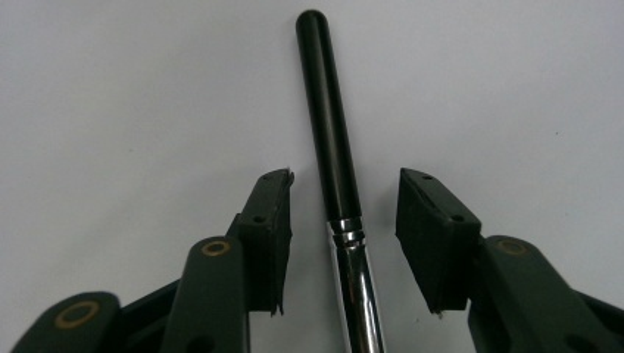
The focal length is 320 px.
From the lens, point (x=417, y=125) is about 116 mm away.
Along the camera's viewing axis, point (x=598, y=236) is 111 mm out.
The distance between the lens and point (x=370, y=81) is 117 mm.
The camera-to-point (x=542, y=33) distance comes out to 117 mm.
